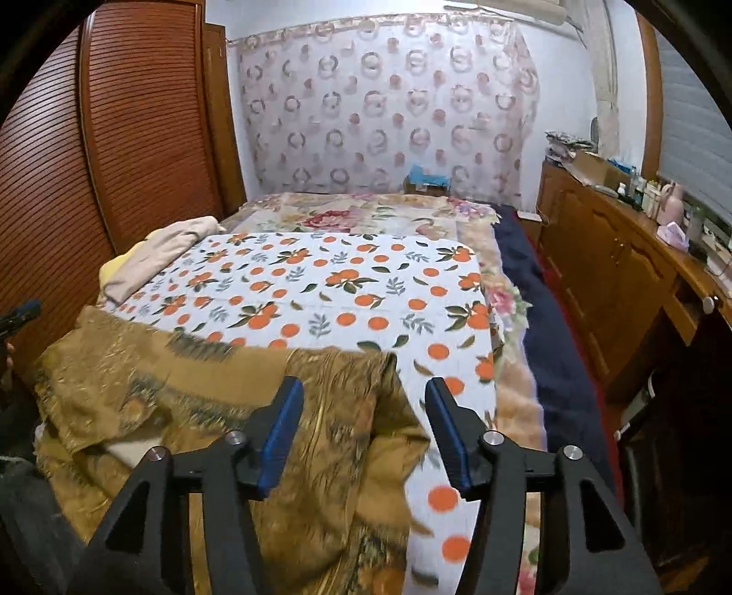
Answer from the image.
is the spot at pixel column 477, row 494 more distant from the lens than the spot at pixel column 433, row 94 no
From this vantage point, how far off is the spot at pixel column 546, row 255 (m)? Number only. 1.70
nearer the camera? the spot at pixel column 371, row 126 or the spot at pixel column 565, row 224 spot at pixel column 565, row 224
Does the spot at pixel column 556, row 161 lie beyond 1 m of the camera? yes
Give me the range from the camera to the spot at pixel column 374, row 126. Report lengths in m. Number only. 1.76
